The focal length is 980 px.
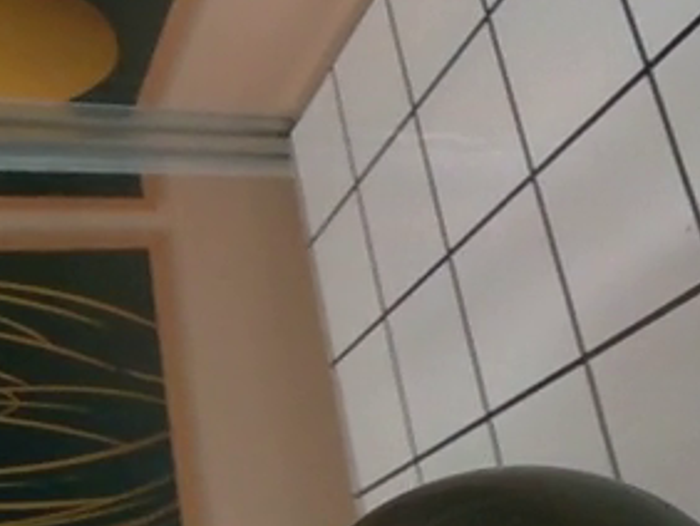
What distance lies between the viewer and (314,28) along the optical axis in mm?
759

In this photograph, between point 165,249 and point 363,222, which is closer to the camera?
point 363,222

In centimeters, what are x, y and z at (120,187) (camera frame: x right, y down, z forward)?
(-18.3, -6.2, 83.4)

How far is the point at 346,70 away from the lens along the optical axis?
718mm

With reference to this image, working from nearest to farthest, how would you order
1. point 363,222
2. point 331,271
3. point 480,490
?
1. point 480,490
2. point 363,222
3. point 331,271

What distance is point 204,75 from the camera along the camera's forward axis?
800 mm

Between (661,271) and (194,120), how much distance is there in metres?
0.526

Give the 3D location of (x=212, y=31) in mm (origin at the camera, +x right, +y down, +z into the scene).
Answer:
(-99, -171, 746)

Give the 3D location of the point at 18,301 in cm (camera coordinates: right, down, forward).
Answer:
(-24.1, 2.8, 77.0)

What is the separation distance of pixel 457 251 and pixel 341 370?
201mm

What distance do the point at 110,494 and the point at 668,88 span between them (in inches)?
20.05

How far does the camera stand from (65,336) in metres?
0.770

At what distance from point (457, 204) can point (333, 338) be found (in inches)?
8.42

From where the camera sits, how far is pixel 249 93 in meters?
0.833

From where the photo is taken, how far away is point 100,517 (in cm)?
72.5

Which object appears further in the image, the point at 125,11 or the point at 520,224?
the point at 125,11

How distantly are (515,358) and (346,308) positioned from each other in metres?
0.228

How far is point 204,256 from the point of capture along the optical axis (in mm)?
834

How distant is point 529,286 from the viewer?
19.94 inches

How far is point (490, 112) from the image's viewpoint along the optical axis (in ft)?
1.766

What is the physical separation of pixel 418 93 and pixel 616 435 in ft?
0.876

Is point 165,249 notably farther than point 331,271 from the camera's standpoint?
Yes

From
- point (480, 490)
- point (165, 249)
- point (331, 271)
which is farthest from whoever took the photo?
point (165, 249)
